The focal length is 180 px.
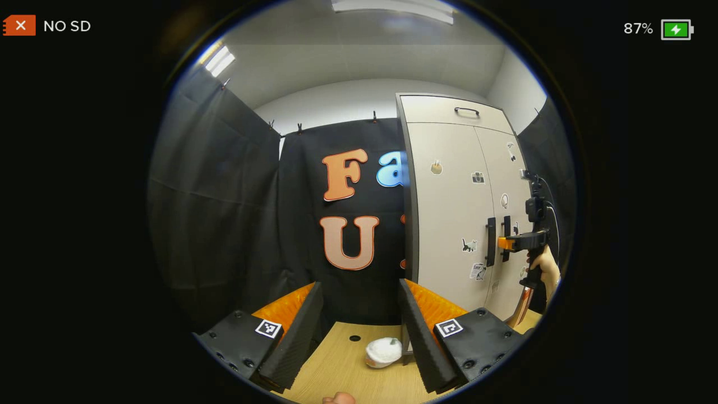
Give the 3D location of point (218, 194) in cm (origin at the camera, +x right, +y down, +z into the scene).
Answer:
(-73.6, -5.9, 73.2)

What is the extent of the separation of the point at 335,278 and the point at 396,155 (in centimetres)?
90.4

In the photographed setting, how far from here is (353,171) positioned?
1052 millimetres

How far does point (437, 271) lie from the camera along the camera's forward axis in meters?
0.419

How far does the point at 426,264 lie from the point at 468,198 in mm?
231

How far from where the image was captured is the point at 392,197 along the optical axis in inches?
37.45

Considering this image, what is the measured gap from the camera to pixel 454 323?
65 millimetres

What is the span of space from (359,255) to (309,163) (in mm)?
746

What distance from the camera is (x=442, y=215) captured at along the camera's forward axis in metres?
0.433

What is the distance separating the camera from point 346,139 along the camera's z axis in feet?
3.630

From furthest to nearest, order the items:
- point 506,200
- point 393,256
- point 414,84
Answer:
point 414,84, point 393,256, point 506,200

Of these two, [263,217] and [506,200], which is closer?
[506,200]

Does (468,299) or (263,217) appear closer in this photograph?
(468,299)

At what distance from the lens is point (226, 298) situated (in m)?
0.616

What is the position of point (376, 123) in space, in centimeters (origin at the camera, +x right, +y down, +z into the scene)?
(12.2, -60.1, 105.5)

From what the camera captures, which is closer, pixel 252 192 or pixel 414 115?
pixel 414 115

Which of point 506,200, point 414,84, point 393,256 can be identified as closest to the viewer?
point 506,200

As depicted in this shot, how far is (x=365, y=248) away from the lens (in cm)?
96.4

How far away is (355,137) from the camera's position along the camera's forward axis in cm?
108.7

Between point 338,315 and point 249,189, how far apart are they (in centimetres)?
108.7

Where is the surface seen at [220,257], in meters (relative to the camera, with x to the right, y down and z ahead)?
(-0.705, 0.309, 0.679)

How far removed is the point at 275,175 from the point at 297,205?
1.088ft

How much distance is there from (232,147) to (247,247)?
68.5 centimetres
